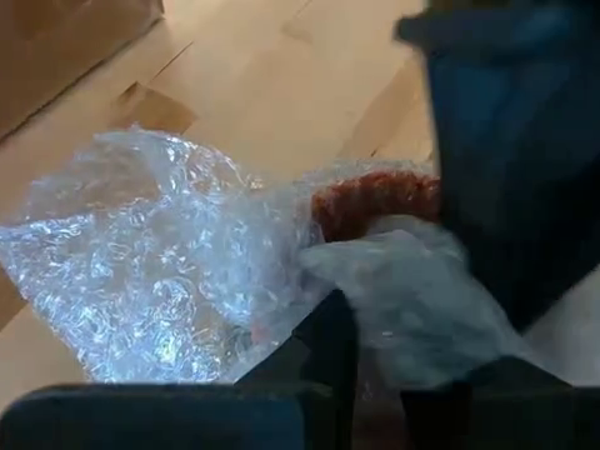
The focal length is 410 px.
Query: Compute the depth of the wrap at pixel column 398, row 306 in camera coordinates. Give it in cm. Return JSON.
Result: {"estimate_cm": 8.7}
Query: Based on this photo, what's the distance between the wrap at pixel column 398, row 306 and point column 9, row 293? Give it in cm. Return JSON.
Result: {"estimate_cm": 18.9}
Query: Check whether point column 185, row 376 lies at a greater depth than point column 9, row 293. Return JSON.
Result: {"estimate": false}
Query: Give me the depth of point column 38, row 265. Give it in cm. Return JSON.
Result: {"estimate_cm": 13.3}
